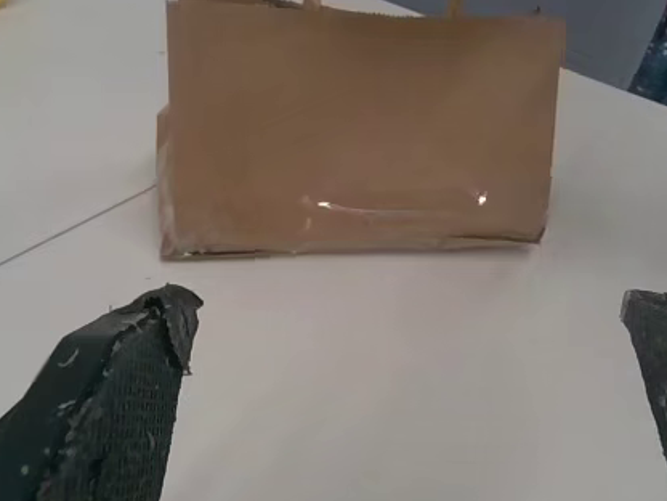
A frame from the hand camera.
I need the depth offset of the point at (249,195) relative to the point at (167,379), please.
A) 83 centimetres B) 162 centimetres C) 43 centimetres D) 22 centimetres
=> D) 22 centimetres
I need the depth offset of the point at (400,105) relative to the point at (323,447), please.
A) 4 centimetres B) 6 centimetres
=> B) 6 centimetres
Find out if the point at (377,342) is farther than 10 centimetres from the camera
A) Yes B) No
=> A) Yes
